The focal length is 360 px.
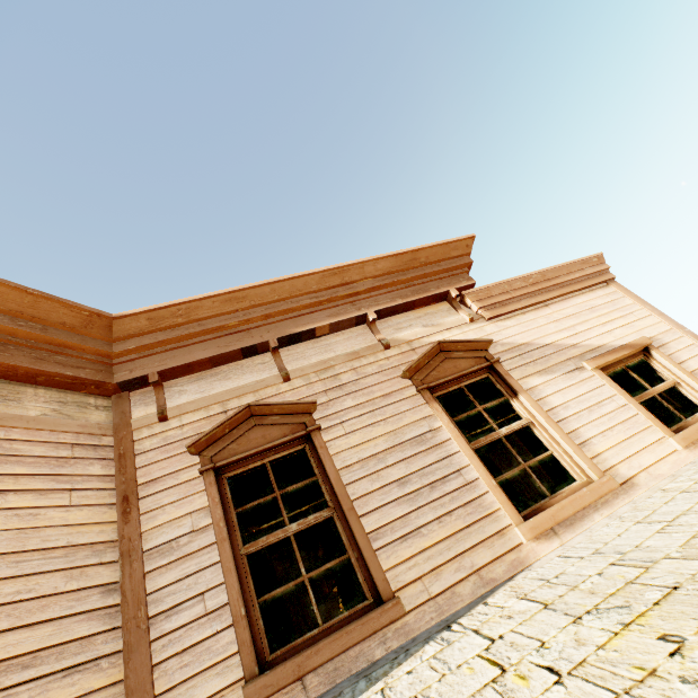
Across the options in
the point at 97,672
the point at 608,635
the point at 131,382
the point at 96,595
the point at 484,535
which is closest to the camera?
the point at 608,635

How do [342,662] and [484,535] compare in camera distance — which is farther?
[484,535]

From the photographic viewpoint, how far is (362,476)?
3662 mm

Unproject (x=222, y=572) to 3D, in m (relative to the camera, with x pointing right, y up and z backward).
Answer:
(-1.05, -1.86, -3.01)

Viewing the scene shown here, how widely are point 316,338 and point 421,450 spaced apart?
1995 mm

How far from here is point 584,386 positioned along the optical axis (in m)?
4.64

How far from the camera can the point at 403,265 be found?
17.7 feet

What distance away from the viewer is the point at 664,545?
2.49 meters

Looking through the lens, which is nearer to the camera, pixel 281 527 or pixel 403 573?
pixel 403 573

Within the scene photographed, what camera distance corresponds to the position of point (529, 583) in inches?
112

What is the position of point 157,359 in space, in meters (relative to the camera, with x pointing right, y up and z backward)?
(-2.25, -0.12, -4.21)

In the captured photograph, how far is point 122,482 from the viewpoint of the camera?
3425 millimetres

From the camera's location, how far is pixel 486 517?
3.48 m

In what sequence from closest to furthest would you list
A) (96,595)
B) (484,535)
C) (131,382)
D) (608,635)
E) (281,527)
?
(608,635) < (96,595) < (484,535) < (131,382) < (281,527)

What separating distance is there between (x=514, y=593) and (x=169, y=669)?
260 centimetres

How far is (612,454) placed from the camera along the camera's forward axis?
401 cm

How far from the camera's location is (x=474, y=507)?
3530 millimetres

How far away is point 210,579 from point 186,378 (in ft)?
7.20

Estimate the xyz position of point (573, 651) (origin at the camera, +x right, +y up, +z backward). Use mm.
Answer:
(1115, -1503, -1828)

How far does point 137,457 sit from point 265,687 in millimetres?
2291

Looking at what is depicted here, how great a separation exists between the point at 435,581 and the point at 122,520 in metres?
2.80

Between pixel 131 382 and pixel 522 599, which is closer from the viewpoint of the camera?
pixel 522 599

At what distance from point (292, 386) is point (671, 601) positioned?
349cm
